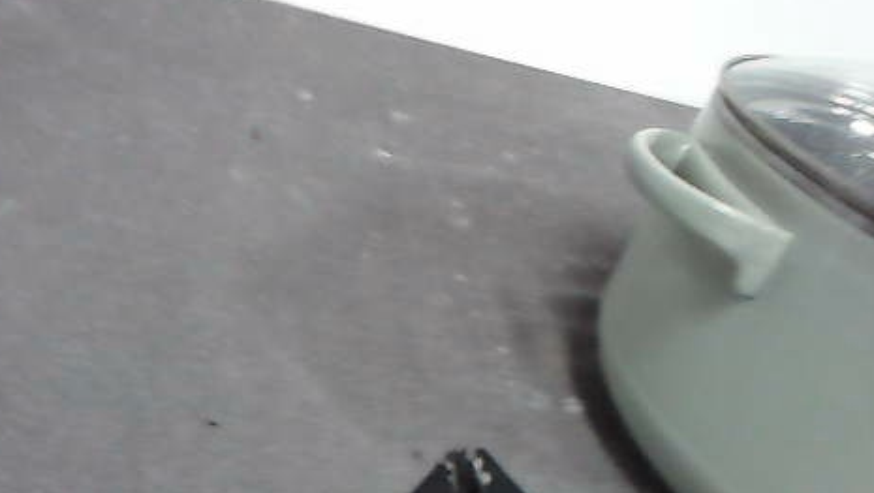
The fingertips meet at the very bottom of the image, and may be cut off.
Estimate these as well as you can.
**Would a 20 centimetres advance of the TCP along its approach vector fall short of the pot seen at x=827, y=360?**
no

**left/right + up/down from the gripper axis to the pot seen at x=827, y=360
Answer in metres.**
Move 0.112 metres right and 0.037 metres down.

